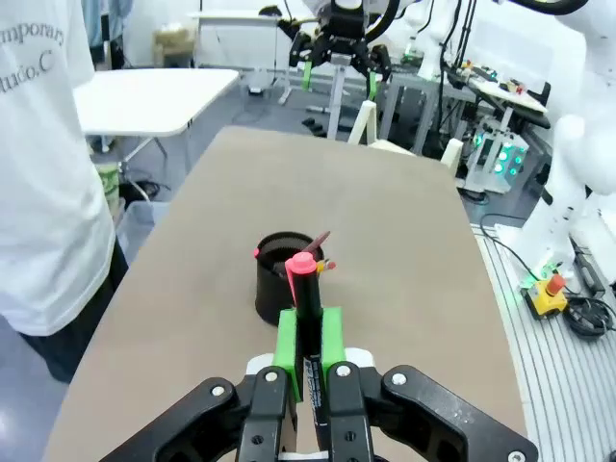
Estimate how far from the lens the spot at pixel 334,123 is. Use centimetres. About 237.4 cm.
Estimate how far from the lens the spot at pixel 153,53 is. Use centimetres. About 324.0 cm.
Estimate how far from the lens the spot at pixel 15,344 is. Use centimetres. About 122.3 cm.
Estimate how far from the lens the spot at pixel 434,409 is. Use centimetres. About 9.1 cm.
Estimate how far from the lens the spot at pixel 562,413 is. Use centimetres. About 49.9 cm.
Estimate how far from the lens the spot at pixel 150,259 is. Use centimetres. About 51.8 cm.
